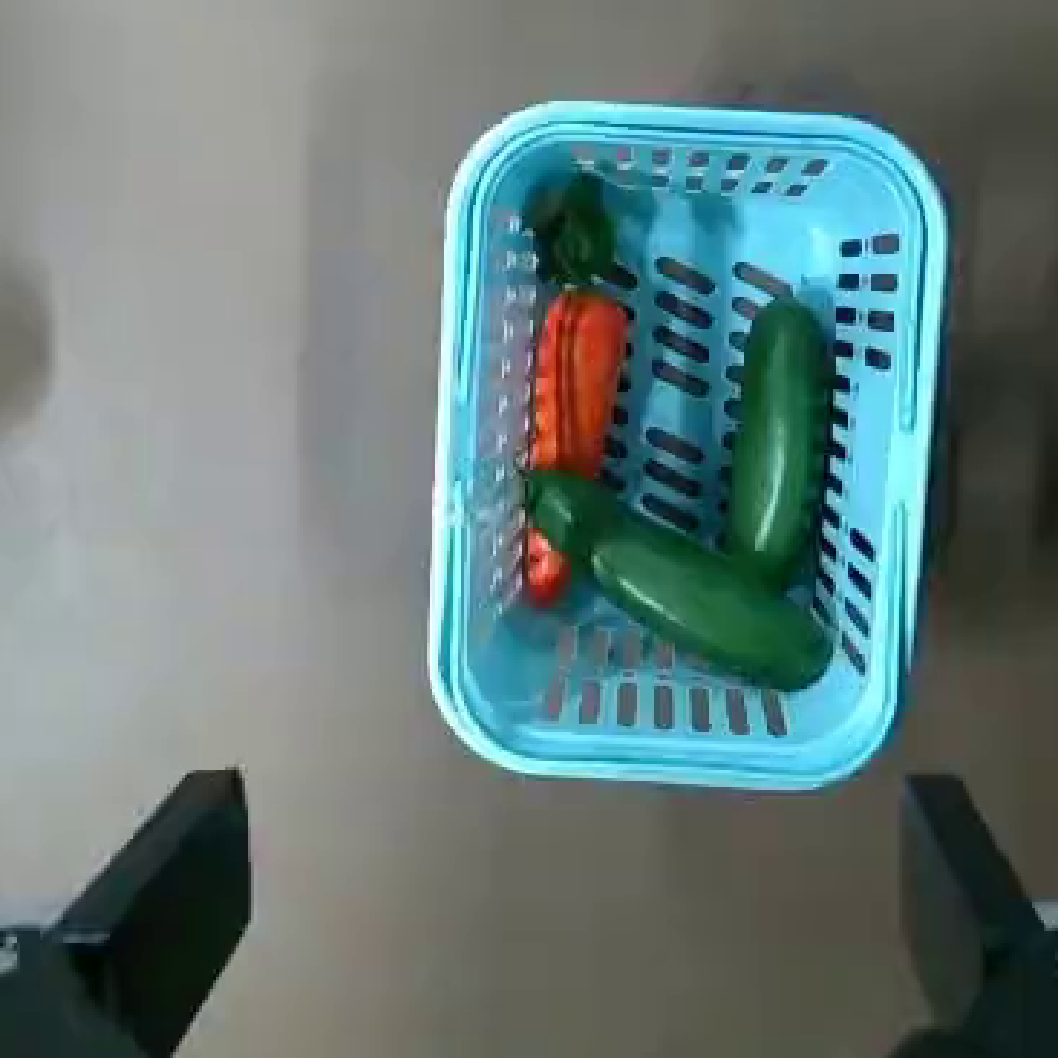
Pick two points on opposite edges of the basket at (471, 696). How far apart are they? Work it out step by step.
Real size ≈ 27.2 cm
Opposite edges: (666, 782), (707, 109)
Apparent size = sqrt((707 - 666)^2 + (782 - 109)^2) = 674 px
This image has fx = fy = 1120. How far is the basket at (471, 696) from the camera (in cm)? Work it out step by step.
Distance = focal length * real size / apparent size = 1120 * 27.2 / 674 = 45.2 cm
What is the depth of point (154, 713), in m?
0.622
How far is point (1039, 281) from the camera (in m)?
0.593
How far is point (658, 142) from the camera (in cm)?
45.1
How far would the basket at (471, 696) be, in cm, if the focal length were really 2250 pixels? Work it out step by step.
Distance = focal length * real size / apparent size = 2250 * 27.2 / 674 = 90.8 cm
